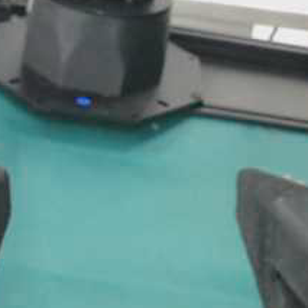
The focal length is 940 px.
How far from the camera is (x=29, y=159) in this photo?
728 millimetres

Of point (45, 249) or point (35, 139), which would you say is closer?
point (45, 249)

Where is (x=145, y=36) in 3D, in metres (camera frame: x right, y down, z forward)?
(-0.007, -0.100, 0.799)

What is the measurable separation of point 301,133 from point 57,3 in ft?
0.813

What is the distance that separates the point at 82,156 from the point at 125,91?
9.0cm

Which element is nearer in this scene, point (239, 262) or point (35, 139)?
point (239, 262)

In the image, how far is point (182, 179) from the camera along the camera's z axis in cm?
74.4

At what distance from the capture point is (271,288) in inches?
5.44

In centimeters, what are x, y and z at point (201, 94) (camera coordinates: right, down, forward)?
(4.4, -5.5, 87.0)

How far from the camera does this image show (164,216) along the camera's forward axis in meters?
0.696

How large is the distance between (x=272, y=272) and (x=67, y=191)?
570mm

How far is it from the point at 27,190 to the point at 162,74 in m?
0.208

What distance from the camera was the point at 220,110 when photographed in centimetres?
84.2

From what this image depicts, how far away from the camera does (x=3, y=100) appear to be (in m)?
0.799

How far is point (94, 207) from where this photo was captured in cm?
68.9

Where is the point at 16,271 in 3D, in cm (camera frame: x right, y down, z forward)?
(-8.9, 7.6, 61.0)

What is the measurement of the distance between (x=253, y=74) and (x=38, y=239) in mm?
376

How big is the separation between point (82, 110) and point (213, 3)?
472 millimetres

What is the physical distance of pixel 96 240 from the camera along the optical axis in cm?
65.4

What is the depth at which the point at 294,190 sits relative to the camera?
0.445 ft
